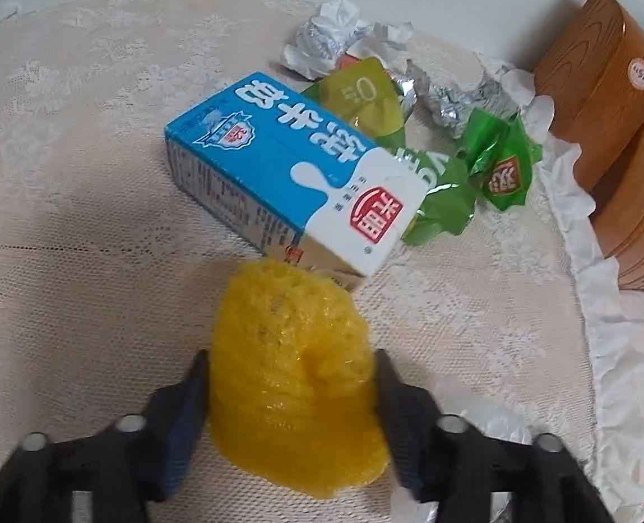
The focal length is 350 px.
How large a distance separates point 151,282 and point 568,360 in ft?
0.838

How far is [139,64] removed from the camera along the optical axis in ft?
0.627

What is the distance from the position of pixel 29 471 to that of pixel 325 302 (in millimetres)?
93

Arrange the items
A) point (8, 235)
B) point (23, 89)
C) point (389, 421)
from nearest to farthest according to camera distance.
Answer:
point (389, 421) → point (8, 235) → point (23, 89)

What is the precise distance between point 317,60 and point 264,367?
198 mm

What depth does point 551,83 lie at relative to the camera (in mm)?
301

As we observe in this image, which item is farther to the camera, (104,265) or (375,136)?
(375,136)

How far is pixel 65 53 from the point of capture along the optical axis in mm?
179

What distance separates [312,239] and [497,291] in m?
0.131

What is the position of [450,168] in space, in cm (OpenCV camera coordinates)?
(7.2, -5.1, 17.8)

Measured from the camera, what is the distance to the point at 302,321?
0.319 ft

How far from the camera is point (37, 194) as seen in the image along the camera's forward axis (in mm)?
137

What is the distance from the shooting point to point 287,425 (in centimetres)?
9.0

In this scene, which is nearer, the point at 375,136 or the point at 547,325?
the point at 375,136

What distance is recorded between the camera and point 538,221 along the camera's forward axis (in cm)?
23.4

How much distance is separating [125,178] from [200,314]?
85 millimetres

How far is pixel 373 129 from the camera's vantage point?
0.170m

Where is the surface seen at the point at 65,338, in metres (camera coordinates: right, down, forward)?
(-0.110, 0.033, 0.116)

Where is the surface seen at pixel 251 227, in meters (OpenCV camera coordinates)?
(-0.029, -0.014, 0.143)

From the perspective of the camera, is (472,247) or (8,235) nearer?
(8,235)

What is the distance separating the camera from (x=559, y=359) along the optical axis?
183mm

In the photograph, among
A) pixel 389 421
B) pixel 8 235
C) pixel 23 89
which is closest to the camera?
pixel 389 421

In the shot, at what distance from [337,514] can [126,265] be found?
14.4cm
